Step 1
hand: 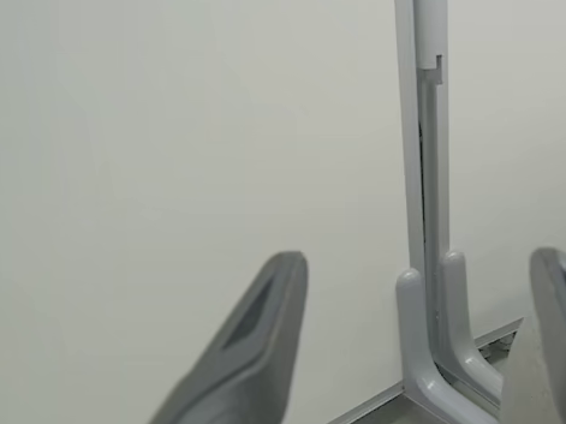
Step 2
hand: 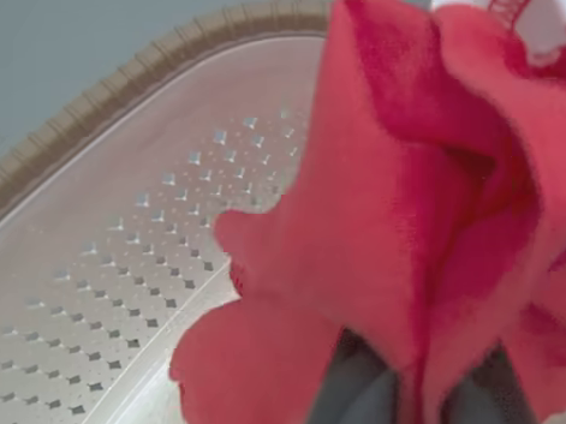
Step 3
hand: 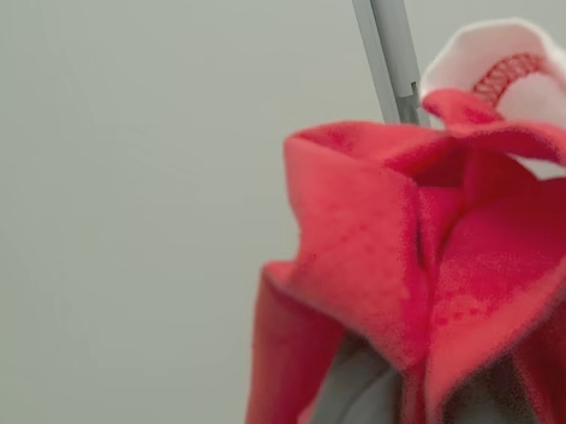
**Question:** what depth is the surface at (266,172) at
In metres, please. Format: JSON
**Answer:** {"value_m": 0.69}

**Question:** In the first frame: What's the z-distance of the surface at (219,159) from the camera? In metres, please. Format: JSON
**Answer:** {"value_m": 0.59}

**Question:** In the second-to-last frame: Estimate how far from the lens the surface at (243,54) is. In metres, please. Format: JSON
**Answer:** {"value_m": 0.22}

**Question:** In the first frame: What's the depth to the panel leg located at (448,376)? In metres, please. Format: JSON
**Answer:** {"value_m": 0.82}

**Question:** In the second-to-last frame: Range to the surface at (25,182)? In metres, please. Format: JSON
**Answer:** {"value_m": 0.21}

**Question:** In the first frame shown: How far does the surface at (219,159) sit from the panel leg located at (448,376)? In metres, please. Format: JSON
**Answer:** {"value_m": 0.47}

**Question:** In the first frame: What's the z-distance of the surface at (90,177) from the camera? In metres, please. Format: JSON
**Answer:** {"value_m": 0.55}

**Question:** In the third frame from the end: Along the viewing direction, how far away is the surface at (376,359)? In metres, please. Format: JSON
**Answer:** {"value_m": 0.76}

